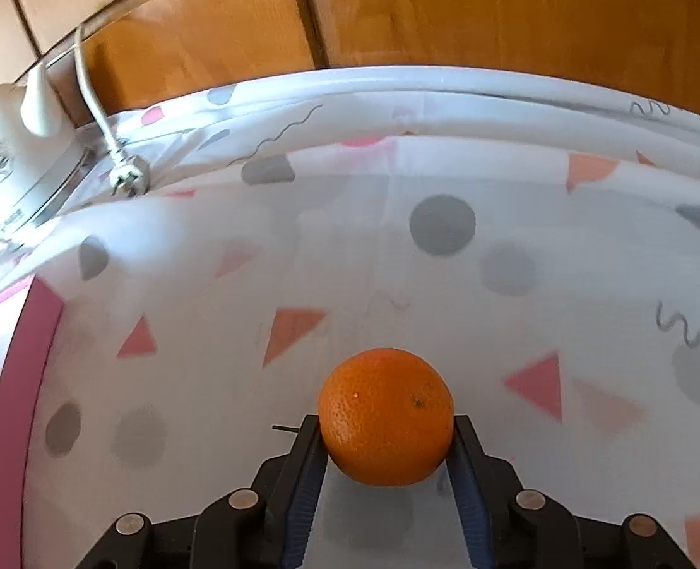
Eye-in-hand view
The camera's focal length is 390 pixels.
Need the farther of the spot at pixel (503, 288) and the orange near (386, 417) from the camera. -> the spot at pixel (503, 288)
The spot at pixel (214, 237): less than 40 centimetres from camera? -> yes
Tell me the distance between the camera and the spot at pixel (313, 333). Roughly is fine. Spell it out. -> sixteen centimetres
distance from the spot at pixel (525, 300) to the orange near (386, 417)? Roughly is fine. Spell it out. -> nine centimetres
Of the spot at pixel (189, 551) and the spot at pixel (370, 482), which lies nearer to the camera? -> the spot at pixel (189, 551)
